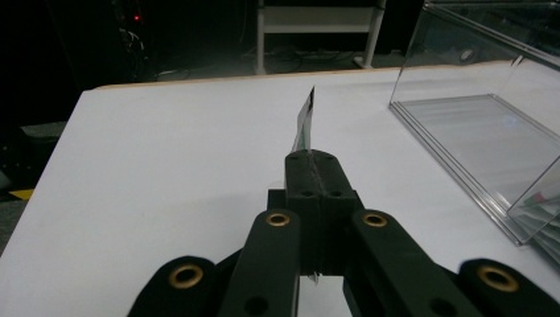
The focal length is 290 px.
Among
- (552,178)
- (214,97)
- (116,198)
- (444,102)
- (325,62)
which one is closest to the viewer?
(552,178)

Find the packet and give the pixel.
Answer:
(305, 119)

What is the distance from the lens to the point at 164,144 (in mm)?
260

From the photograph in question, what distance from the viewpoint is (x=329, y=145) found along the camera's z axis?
0.270 metres

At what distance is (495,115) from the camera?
20.1 cm

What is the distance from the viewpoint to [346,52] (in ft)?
6.673

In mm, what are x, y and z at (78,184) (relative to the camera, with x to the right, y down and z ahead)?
(-156, 20, 220)

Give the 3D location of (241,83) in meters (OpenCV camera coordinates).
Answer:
(-0.048, -0.092, 0.350)

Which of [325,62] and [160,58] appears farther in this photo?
[325,62]

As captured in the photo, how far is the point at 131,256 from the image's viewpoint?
0.179m

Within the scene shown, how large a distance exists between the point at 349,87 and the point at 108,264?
30.6 cm

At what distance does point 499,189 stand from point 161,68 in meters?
1.728

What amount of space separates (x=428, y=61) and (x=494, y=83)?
0.071 m

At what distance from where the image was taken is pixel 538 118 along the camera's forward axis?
17.5cm

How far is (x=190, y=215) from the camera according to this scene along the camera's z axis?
0.669 feet

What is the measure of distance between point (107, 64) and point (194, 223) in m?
1.089

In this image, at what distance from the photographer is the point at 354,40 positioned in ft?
6.493

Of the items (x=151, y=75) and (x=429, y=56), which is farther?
(x=151, y=75)

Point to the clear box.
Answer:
(488, 124)
